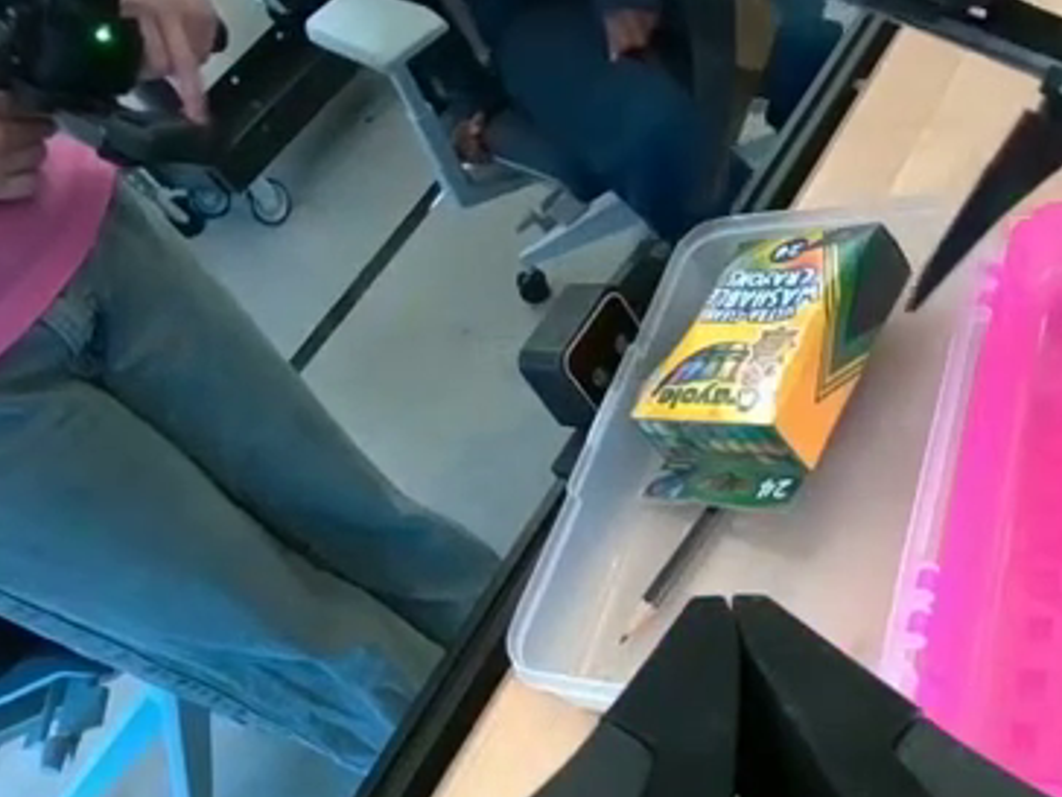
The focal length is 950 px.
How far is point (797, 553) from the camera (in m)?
0.337
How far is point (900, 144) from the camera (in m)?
0.451
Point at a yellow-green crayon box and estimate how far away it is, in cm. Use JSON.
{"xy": [748, 395], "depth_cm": 31.5}
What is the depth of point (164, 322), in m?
0.770
